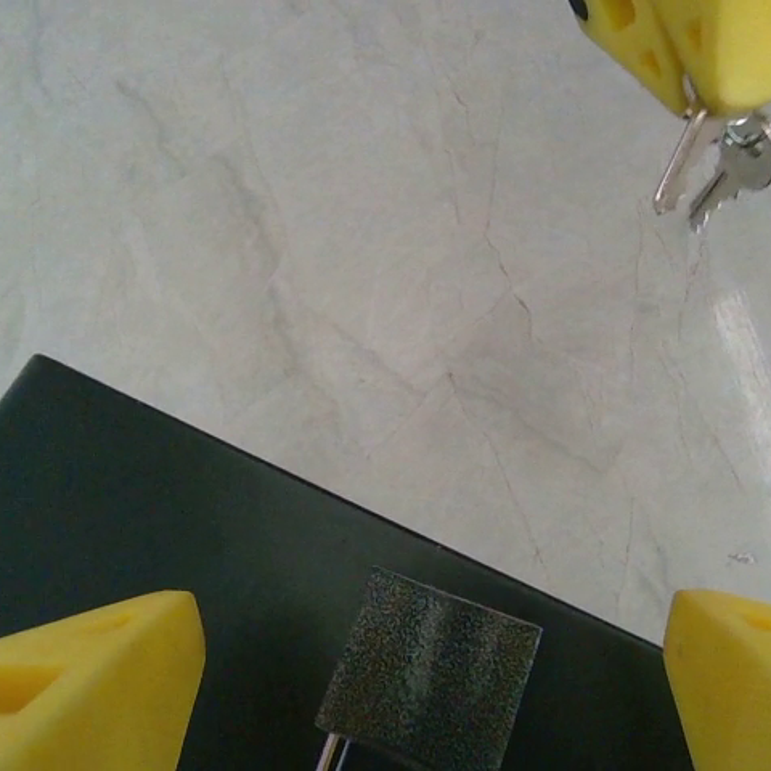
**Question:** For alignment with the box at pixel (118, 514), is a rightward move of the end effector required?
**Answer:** no

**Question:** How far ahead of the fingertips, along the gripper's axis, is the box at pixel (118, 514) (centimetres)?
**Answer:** Roughly 3.7 centimetres ahead of the tips.

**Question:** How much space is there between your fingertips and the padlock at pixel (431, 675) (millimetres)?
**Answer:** 15 millimetres in a straight line.

